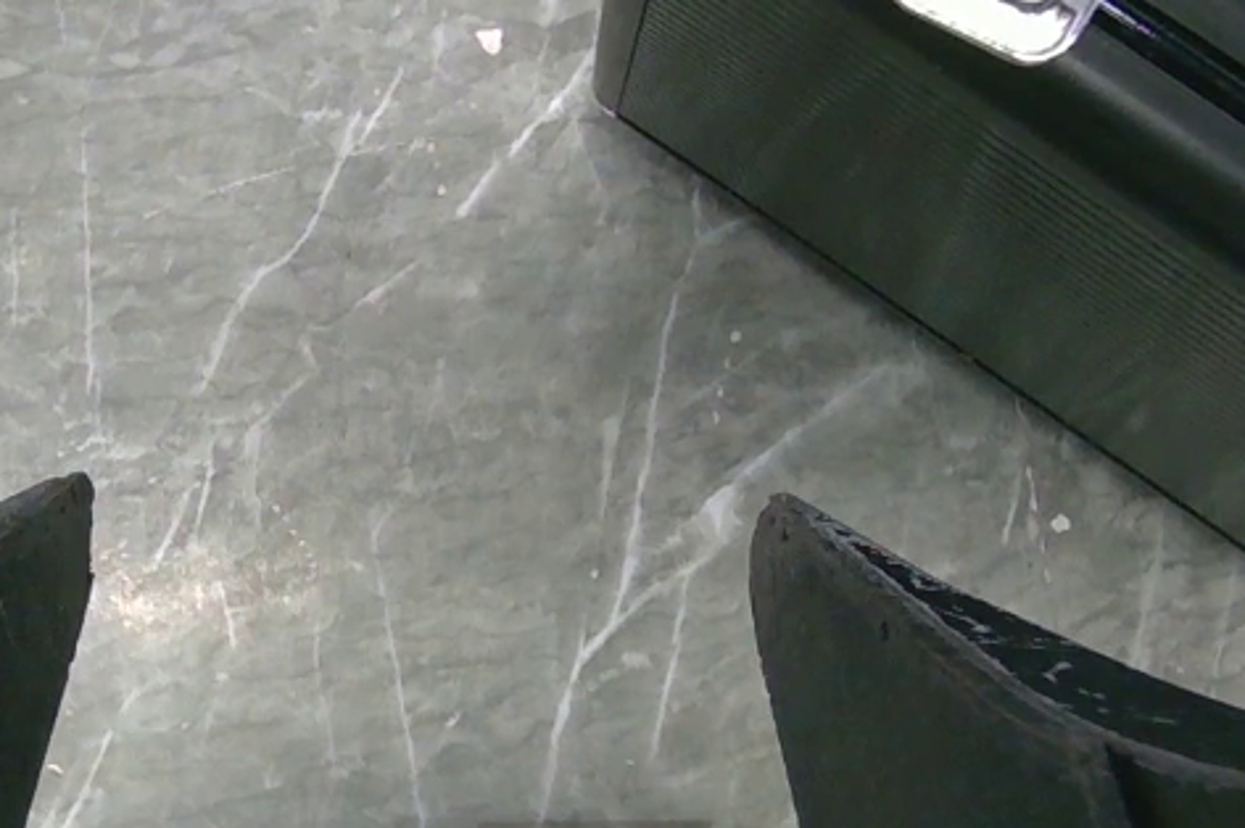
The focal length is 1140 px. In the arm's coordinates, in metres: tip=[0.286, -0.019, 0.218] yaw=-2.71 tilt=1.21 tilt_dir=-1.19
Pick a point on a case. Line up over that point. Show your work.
Case: at (1064, 185)
Going straight down, the gripper lands at: (347, 645)
Gap right in the image ≈ 0.105 m
Gap up in the image ≈ 0.058 m
Image right, in the arm's axes = (cos(yaw), sin(yaw)) = (cos(-2.71), sin(-2.71)) = (-0.908, -0.418)
Image up, in the arm's axes = (-sin(yaw), cos(yaw)) = (0.418, -0.908)
Move = gap right × image right + gap up × image up = 0.105 × (-0.908, -0.418) + 0.058 × (0.418, -0.908) = (-0.071, -0.097) m
Target = tip + move = (0.286, -0.019) + (-0.071, -0.097) = (0.215, -0.116) m
Distance to move = √((-0.071)² + (-0.097)²) = 0.120 m
Lined up before moving (within 0.02 m)? 0.120 ≥ 0.02, so no
